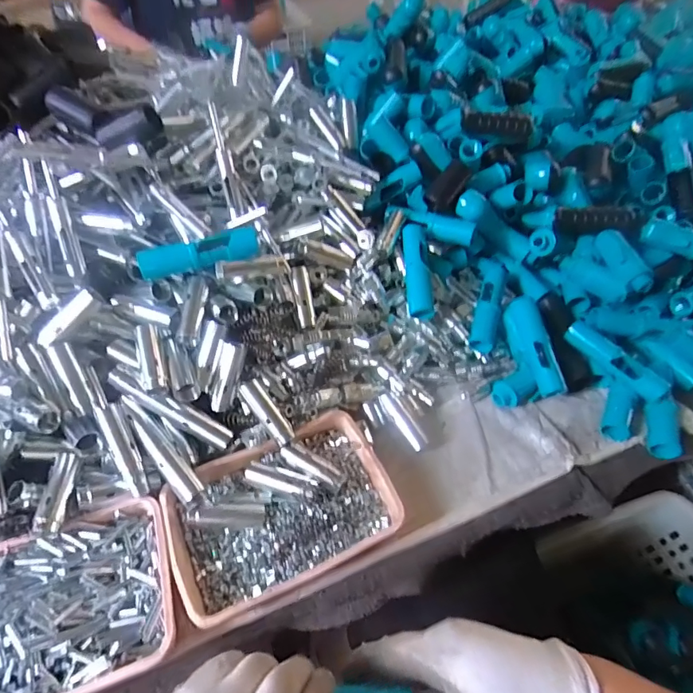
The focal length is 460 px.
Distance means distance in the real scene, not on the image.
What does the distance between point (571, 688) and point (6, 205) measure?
0.603 metres

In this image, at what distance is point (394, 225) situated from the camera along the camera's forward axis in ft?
1.951

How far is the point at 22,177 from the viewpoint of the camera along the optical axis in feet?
1.472

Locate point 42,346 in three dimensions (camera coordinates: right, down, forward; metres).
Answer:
(-0.287, 0.000, 0.438)

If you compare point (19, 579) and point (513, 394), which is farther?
point (513, 394)

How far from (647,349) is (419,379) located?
0.973ft

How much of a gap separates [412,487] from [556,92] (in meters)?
0.769

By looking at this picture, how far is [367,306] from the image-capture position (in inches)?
22.22

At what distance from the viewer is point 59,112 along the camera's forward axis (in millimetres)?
479

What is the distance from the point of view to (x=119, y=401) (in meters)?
0.452

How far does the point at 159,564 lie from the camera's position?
394mm

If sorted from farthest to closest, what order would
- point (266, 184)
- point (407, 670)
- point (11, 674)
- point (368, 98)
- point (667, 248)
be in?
point (368, 98) > point (667, 248) > point (266, 184) > point (11, 674) > point (407, 670)

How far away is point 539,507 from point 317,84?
742mm

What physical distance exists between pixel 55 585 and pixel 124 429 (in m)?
0.134

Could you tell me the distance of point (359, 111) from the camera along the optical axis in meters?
0.702

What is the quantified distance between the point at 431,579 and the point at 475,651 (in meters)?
0.429

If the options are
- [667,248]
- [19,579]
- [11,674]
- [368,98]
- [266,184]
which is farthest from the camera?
[368,98]

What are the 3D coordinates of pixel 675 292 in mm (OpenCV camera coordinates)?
(430, -70, 605)

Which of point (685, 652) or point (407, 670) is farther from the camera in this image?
point (685, 652)

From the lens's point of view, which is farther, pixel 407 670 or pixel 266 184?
pixel 266 184

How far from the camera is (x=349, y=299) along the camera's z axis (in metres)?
0.551

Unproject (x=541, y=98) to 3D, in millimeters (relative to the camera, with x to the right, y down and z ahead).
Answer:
(356, -454, 848)

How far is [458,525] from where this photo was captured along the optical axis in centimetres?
46.5
